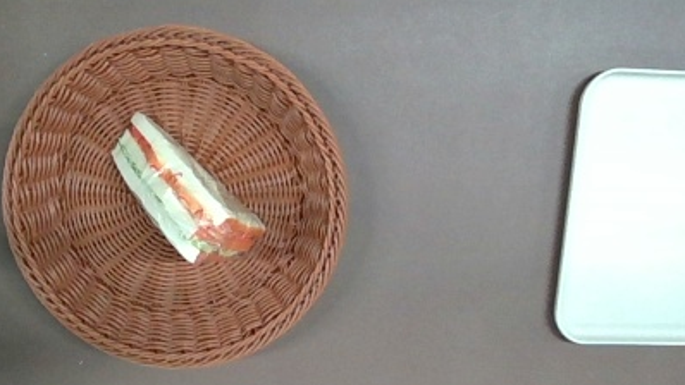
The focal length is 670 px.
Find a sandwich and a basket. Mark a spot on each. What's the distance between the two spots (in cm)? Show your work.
Sandwich: at (185, 189), depth ≈ 54.0 cm
Basket: at (59, 255), depth ≈ 60.0 cm
Difference in the image plane ≈ 13.3 cm
Depth difference = 60.0 - 54.0 = 6.0 cm
Straight-line distance = √(difference in the image plane² + depth difference²) = √(13.3² + 6.0²) = 14.6 cm
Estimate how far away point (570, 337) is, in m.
0.661
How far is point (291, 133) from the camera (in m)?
0.592
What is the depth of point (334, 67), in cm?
61.0
